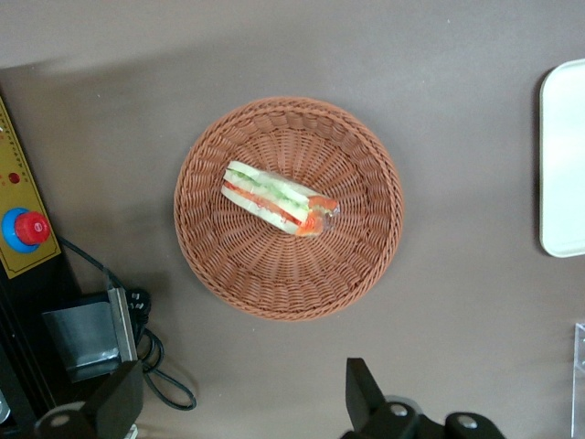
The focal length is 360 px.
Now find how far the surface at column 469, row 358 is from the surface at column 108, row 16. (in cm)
They're about 71.0 centimetres apart.

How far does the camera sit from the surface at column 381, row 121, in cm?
Close to 47.7 centimetres.

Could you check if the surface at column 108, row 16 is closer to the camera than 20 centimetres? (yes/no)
no

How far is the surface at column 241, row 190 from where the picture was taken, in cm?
It's 44.5 centimetres away.

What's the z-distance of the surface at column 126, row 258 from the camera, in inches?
That's 20.5 inches.

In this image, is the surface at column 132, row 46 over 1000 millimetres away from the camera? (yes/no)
no

